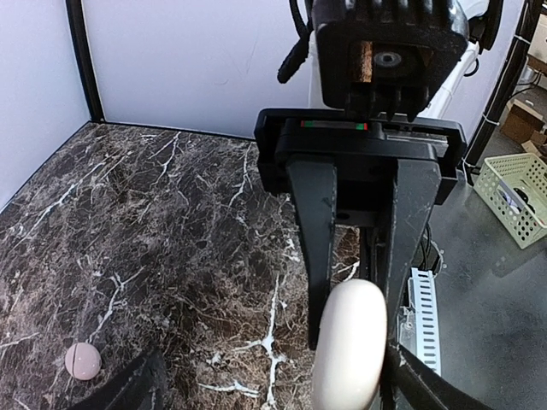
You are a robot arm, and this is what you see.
the depth at the case located at 349,350? Roughly is fine. 81 mm.
Does the spot at 108,14 fall at a range of less than 200 mm from the camera? No.
How far off is the spot at 244,31 from whoever took this picture? Roughly is fine. 536 mm.
Estimate depth: the spot at 155,191. Roughly is fine. 509 mm.
Is the spot at 102,56 nearer to the camera than the spot at 32,351, or the other way round? The spot at 32,351.
How far away does the spot at 469,132 sit from the point where this was shot? Roughly is fine. 566 mm.
From the camera, how far is the spot at 149,319? Roughly is fine. 345 mm.
